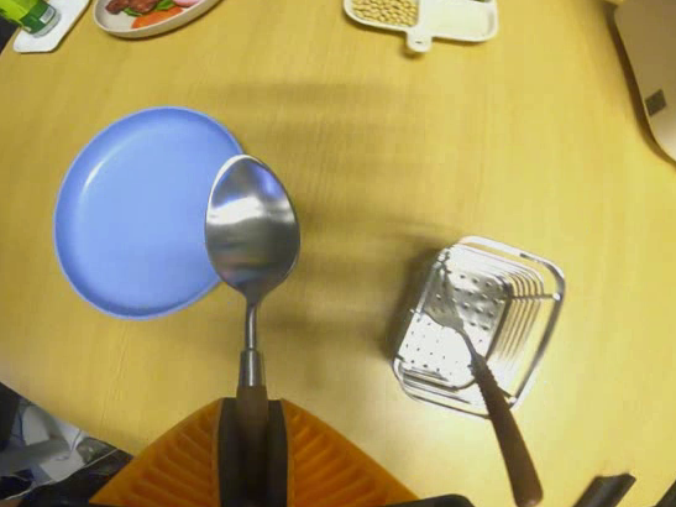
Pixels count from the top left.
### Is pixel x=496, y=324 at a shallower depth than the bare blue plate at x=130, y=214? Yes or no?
Yes

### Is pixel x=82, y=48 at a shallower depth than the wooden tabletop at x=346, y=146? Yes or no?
No

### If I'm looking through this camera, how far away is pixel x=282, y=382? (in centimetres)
30.5 cm

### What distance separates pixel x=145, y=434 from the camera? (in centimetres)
30.5 cm

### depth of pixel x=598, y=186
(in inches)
12.4 in

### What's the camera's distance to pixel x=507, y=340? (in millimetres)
292 mm

